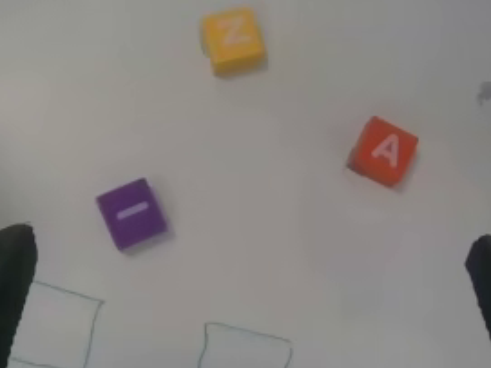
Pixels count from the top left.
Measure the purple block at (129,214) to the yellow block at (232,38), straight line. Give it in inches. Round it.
Best guess: 5 in.

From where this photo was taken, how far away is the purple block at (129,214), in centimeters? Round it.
I'd say 32 cm.

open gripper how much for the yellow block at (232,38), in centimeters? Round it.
Close to 4 cm.

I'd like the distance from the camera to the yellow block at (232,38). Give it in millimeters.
337 mm.

